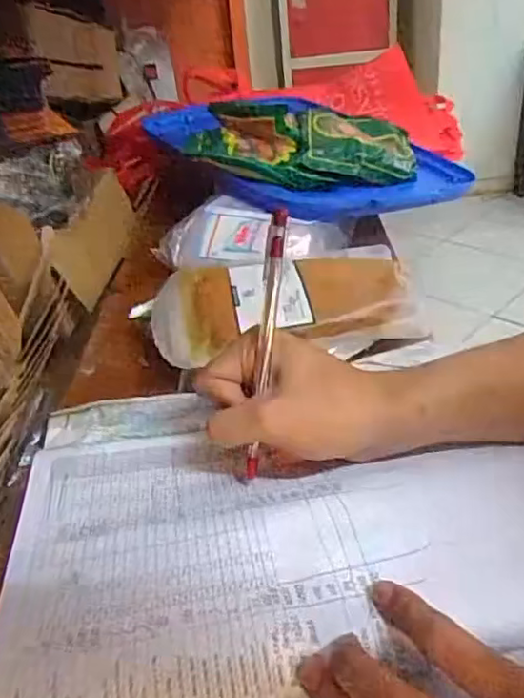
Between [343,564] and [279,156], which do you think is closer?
[343,564]

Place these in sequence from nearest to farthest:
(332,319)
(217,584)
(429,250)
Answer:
(217,584) < (332,319) < (429,250)

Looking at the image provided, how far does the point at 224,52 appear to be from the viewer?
1.501m

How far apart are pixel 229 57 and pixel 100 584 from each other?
146.3 cm

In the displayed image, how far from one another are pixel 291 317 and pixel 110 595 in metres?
0.252

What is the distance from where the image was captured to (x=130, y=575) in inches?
12.01

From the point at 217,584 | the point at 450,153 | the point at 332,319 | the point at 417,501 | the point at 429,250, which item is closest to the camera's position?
the point at 217,584

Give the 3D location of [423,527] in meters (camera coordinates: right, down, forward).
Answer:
(0.081, 0.090, 0.316)

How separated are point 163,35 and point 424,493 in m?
1.326

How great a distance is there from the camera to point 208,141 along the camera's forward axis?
725 mm

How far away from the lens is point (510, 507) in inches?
12.71

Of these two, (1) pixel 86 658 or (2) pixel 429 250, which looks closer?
(1) pixel 86 658

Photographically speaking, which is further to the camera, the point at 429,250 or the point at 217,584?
the point at 429,250

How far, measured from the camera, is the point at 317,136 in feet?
2.376

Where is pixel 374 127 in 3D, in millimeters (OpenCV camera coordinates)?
(145, -285, 789)

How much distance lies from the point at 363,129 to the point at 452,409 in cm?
53.1

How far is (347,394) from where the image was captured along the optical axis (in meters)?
0.335

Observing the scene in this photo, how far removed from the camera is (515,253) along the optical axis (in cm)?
172.1

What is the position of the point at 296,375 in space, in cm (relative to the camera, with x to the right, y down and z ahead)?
(1.9, 1.4, 34.0)

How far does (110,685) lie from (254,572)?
0.252 ft

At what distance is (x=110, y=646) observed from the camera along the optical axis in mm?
273

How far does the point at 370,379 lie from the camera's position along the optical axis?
345 mm

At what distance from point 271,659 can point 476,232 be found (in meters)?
1.667
